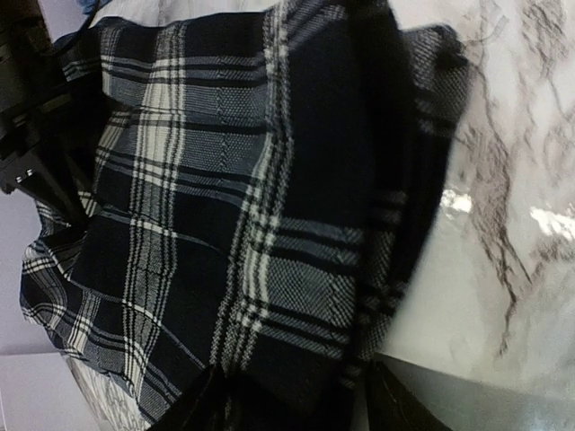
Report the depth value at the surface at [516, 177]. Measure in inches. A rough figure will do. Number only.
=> 3
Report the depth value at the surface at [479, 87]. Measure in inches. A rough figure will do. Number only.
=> 3
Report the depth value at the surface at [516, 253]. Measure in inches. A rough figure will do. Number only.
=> 3
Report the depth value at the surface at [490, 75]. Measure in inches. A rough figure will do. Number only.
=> 3
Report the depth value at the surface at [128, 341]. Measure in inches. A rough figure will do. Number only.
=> 6
